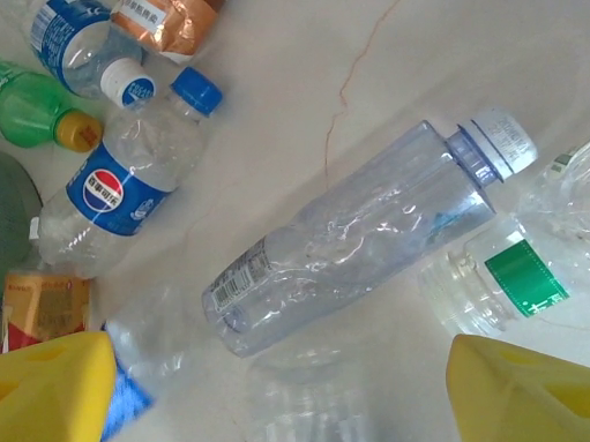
1. What horizontal direction, left or right, takes the Pepsi bottle at [121, 194] to the green bottle at [6, 96] in this picture?
1) right 2) left
2
2. Which way does the green bottle at [6, 96] have to go in the picture to reach the Pepsi bottle at [121, 194]? Up or down?
1) down 2) up
1
